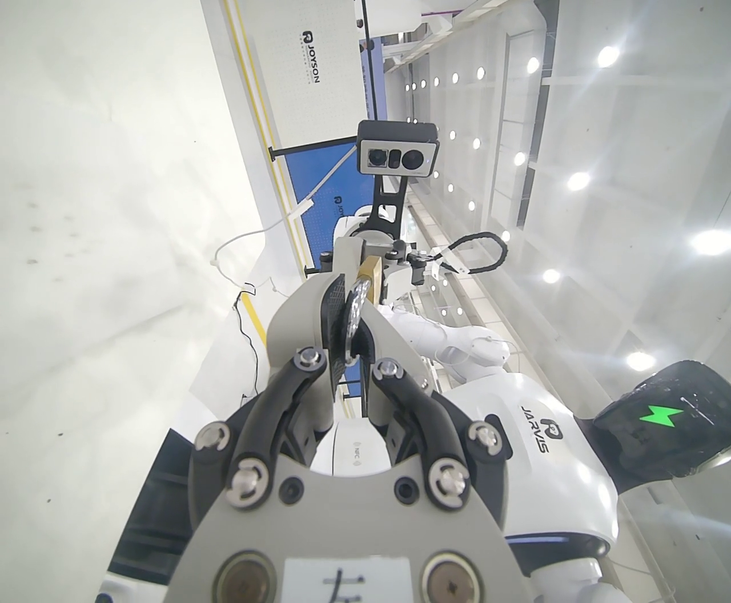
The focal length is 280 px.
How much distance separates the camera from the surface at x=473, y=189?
620.5 cm.
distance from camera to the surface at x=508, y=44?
438.5 cm.
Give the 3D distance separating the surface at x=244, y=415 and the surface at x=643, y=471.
65.8 cm.
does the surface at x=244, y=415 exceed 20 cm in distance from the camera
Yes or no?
No.
